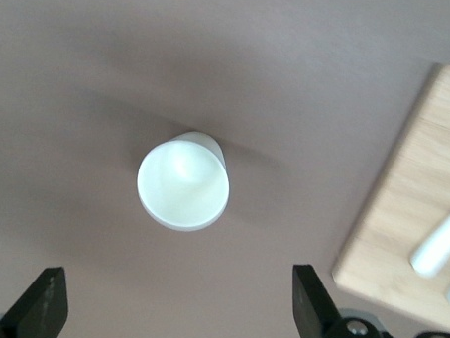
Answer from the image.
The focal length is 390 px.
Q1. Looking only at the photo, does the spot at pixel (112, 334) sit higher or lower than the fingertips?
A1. Lower.

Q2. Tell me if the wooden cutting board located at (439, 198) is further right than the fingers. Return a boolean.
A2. True

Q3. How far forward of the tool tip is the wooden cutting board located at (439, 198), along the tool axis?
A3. Approx. 19.0 centimetres.

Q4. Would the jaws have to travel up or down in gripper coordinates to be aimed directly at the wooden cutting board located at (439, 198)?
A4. Down.

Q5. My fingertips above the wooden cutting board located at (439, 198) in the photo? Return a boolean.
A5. False.

